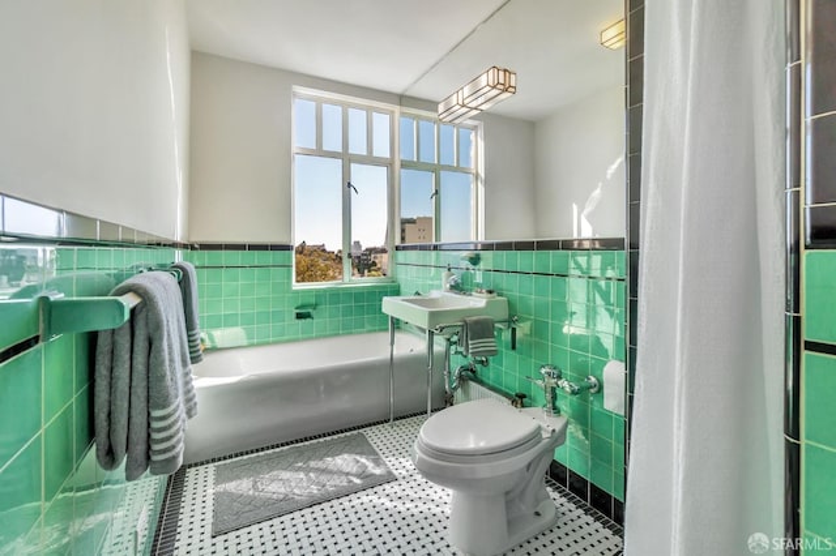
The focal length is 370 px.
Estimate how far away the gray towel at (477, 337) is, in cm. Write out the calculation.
Edges: (479, 316), (479, 357)
True size: about 22.8 cm
Apparent size = 357 - 316 = 41 px
Depth = focal length * true size / apparent size = 370 * 22.8 / 41 = 205.8 cm
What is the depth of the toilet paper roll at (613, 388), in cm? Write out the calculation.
Edges: (613, 359), (613, 413)
True size: about 22.5 cm
Apparent size = 413 - 359 = 54 px
Depth = focal length * true size / apparent size = 370 * 22.5 / 54 = 154.2 cm
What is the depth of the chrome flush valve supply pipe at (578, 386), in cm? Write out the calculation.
Edges: (558, 387), (600, 384)
True size: about 19.6 cm
Apparent size = sqrt((600 - 558)^2 + (387 - 384)^2) = 42 px
Depth = focal length * true size / apparent size = 370 * 19.6 / 42 = 172.7 cm
